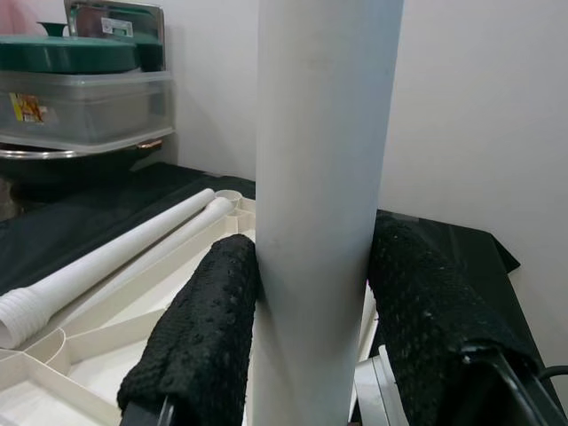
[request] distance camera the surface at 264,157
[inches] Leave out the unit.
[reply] 3.3
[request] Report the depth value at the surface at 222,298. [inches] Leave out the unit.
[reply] 2.5
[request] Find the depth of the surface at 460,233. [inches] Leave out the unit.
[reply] 26.3
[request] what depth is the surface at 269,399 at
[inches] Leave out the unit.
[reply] 4.0
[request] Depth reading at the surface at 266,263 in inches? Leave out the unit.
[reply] 3.5
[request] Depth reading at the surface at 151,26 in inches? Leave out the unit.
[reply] 28.2
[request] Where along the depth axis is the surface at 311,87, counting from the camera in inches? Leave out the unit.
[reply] 2.9
